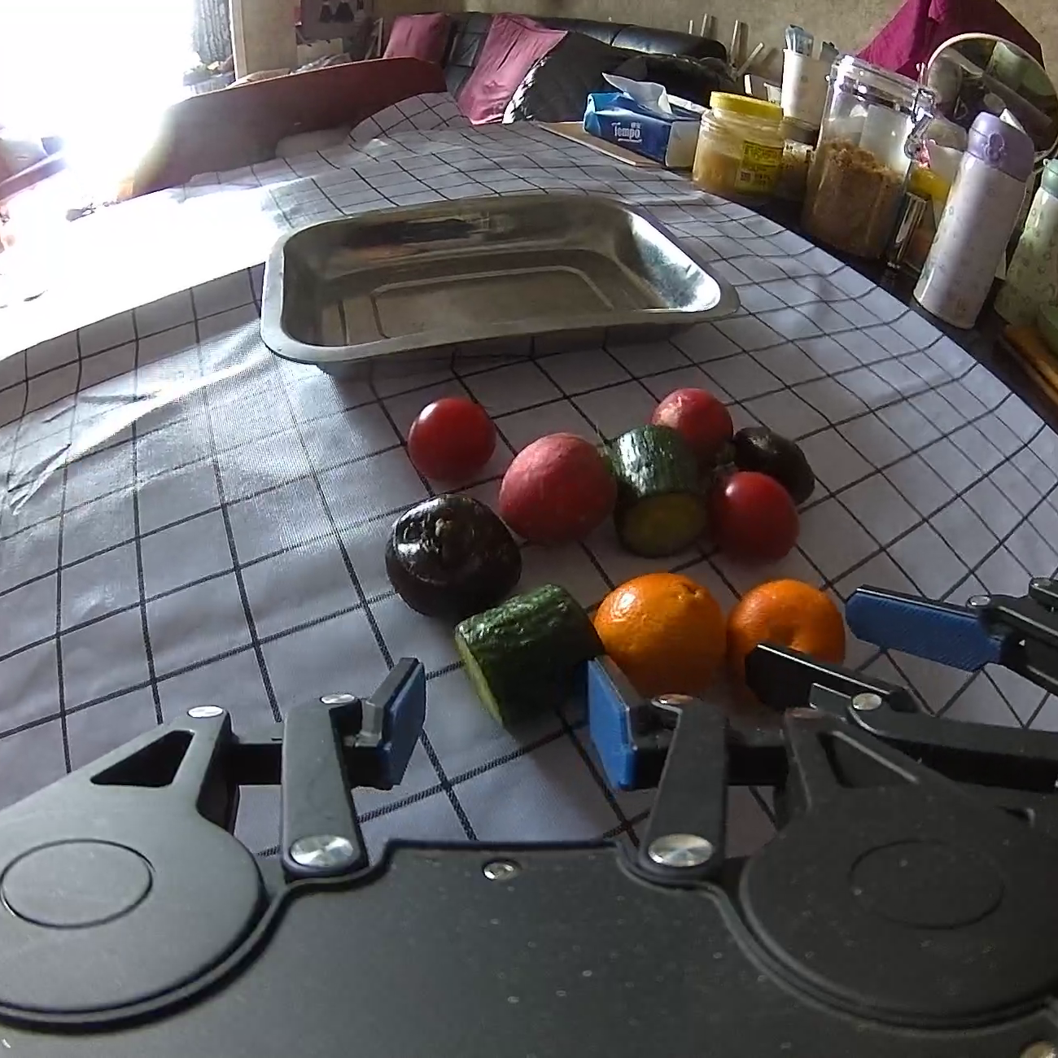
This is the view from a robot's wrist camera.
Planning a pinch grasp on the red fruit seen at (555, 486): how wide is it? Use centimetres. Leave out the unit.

3.9

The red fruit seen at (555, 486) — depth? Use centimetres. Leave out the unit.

19.7

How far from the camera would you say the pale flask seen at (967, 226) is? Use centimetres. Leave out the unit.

33.4

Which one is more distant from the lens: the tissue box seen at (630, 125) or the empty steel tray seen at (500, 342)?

tissue box

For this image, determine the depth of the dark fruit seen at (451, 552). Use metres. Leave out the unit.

0.189

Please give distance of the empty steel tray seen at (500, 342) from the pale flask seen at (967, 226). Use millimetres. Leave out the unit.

405

